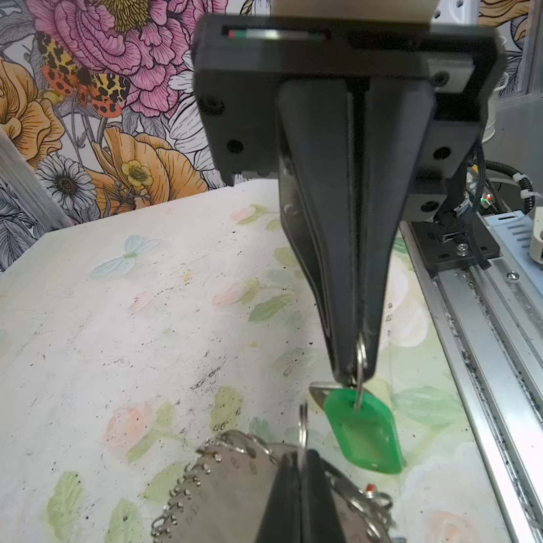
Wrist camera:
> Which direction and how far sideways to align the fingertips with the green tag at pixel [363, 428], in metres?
0.020 m right.
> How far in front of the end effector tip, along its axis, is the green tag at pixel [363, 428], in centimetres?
1.1 cm.
